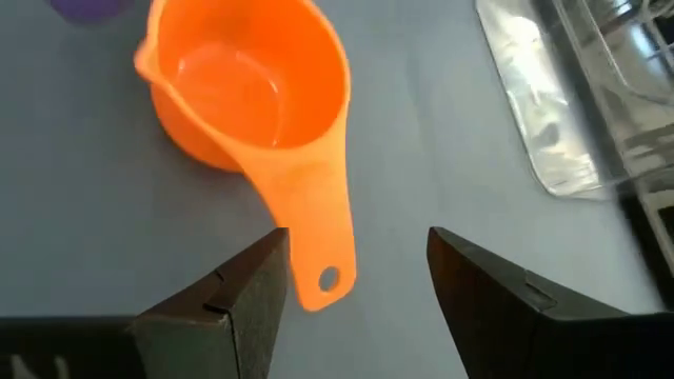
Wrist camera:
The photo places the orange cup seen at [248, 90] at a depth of 187mm.
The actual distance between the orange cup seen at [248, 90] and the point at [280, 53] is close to 27mm.
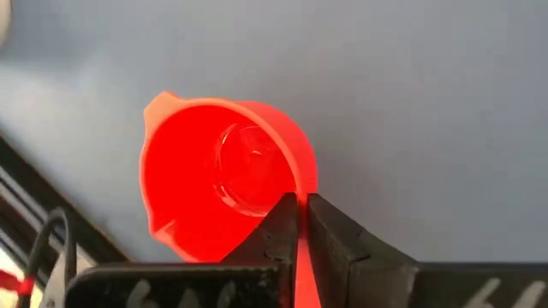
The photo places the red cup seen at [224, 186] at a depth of 148mm.
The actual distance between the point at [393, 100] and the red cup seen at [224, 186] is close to 101mm.
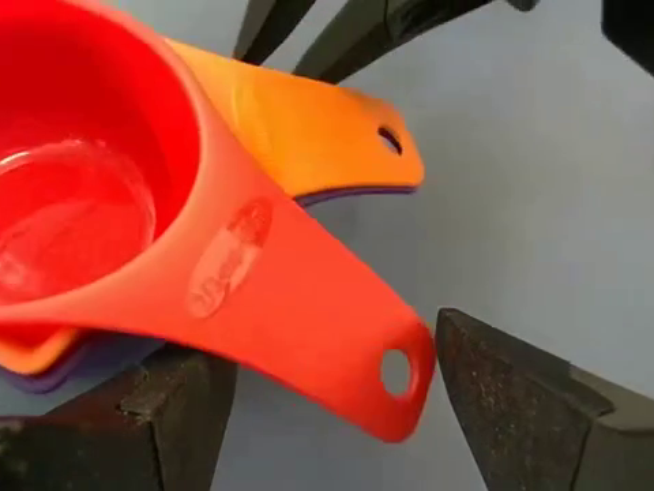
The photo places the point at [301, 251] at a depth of 83mm.
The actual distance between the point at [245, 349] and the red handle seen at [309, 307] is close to 15mm.
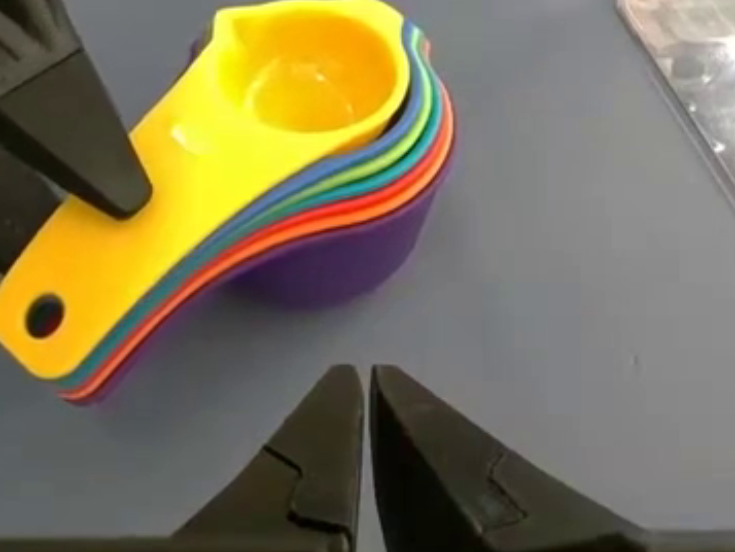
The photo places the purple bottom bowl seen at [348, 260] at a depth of 205mm.
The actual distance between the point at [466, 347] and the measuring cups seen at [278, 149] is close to 94mm.
